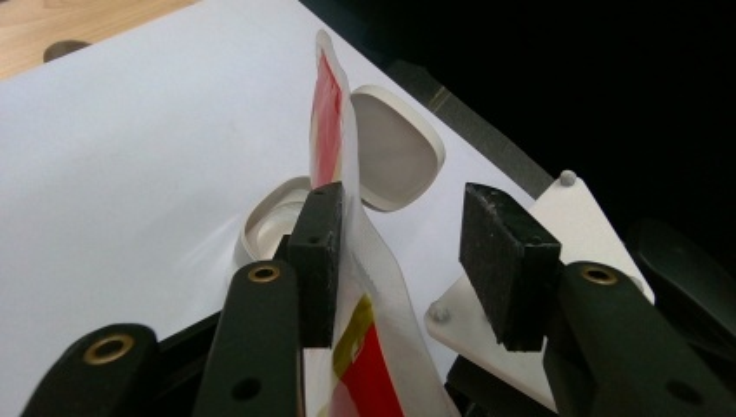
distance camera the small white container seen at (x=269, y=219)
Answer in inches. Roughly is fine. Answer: 10
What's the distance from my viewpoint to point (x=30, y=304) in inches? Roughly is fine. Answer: 10
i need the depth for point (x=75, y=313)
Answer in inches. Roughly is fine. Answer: 10
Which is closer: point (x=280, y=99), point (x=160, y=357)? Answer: point (x=160, y=357)
